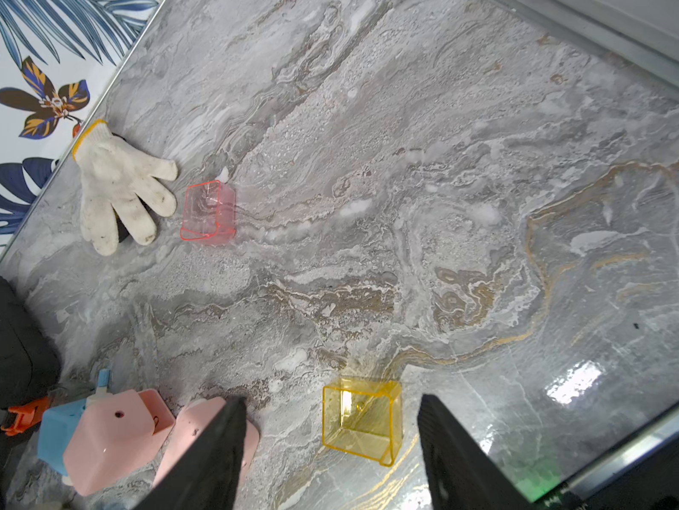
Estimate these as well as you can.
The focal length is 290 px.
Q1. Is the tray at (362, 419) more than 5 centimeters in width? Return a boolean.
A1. true

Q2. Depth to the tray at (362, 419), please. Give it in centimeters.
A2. 25.2 centimeters

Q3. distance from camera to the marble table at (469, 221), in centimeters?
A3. 24.0 centimeters

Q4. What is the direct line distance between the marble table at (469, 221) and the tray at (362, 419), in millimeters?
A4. 185 millimeters

